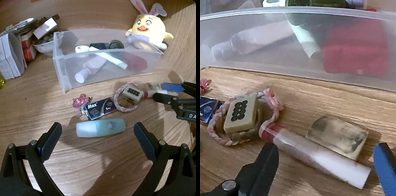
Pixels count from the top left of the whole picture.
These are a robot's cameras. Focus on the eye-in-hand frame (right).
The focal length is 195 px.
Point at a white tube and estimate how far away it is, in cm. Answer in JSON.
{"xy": [320, 157], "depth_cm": 12.0}
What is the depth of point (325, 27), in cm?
12.6
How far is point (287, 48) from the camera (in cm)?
15.3
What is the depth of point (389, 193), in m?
0.081
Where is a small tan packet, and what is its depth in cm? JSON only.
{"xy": [337, 138], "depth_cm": 13.1}
